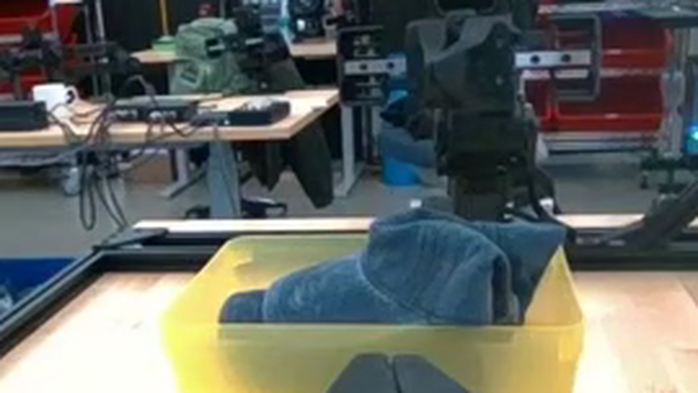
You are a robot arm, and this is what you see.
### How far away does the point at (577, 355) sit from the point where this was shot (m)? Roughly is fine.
roughly 0.47 meters

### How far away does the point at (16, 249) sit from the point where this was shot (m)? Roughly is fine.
roughly 3.70 meters

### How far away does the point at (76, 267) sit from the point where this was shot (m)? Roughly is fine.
roughly 0.80 meters

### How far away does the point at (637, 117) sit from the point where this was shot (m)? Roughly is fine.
roughly 4.73 meters

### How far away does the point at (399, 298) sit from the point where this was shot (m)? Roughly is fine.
roughly 0.50 meters

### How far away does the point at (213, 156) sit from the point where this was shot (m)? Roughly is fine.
roughly 2.52 meters

